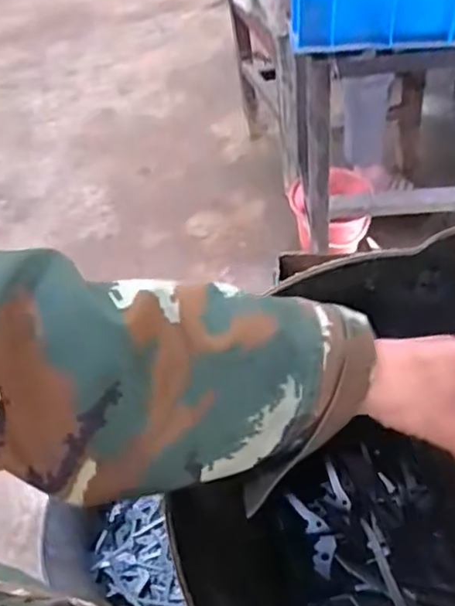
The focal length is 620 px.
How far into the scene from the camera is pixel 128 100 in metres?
2.58

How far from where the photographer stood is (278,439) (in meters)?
0.35

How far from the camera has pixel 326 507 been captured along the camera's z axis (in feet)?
1.67

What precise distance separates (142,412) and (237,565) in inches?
8.98

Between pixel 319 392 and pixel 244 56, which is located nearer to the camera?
pixel 319 392

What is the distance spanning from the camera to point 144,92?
2562 millimetres

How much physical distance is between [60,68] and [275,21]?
141.3 cm

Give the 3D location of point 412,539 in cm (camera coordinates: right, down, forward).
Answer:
(14.0, 18.0, 43.5)

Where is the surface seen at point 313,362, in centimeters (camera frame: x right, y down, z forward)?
(4.9, 3.5, 34.9)

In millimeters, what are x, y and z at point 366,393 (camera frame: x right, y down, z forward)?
(82, 54, 355)

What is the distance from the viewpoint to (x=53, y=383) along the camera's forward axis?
0.30m

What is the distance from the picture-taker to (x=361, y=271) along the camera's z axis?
1.582 ft

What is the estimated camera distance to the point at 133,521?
47.02 inches

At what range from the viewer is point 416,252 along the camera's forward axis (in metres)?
0.47

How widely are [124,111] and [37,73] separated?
0.41 meters

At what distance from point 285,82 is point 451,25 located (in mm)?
667

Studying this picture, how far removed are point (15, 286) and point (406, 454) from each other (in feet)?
1.21

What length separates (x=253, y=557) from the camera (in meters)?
0.49

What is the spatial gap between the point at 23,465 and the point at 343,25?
986 mm
